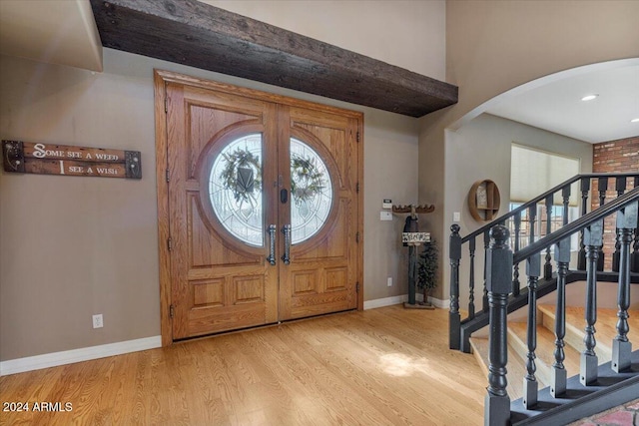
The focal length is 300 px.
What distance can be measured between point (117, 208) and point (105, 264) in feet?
1.62

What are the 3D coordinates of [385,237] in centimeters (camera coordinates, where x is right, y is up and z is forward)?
(90, -34, 403)

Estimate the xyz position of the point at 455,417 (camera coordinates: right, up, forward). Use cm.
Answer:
(79, -119, 173)

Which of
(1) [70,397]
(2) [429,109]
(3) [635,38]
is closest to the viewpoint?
(1) [70,397]

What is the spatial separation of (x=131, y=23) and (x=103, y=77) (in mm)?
602

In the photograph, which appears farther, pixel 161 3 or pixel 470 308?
pixel 470 308

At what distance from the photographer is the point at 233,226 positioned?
306cm

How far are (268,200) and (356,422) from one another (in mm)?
2152

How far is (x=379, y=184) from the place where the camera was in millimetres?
3965

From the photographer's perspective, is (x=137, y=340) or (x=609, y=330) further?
(x=137, y=340)

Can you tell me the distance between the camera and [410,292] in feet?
12.9

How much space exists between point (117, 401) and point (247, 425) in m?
0.92

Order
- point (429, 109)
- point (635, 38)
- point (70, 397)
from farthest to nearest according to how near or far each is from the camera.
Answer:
1. point (429, 109)
2. point (635, 38)
3. point (70, 397)

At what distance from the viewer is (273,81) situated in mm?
3125

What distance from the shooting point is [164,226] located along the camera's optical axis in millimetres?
2732

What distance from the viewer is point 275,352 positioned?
8.57 feet

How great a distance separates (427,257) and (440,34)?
9.50 feet

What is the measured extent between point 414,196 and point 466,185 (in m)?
0.79

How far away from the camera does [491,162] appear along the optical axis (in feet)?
15.5

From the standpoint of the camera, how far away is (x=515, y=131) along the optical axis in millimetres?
5137

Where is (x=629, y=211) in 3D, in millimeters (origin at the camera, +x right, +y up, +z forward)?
(1608, 10, 1545)

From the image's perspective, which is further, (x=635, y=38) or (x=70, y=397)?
(x=635, y=38)

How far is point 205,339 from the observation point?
288 cm
